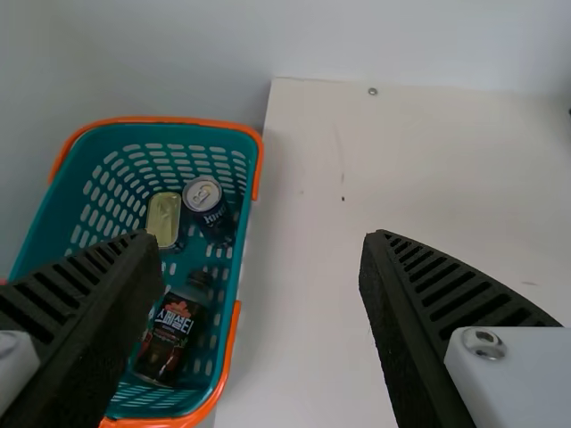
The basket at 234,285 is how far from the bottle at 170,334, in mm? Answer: 177 millimetres
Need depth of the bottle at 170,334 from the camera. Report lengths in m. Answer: 0.482 metres
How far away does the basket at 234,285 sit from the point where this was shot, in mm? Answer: 374 millimetres
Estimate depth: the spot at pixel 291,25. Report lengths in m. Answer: 0.503 metres
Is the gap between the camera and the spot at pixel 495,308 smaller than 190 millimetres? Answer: Yes
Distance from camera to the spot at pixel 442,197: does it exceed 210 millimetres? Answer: Yes
